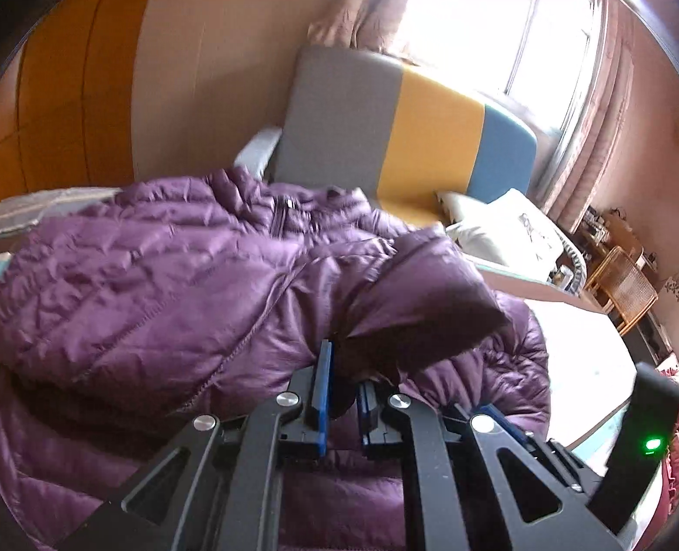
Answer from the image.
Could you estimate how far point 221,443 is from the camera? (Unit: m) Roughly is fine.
Maybe 0.06 m.

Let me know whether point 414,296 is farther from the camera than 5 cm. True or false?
true

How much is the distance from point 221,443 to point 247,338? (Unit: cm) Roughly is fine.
~8 cm

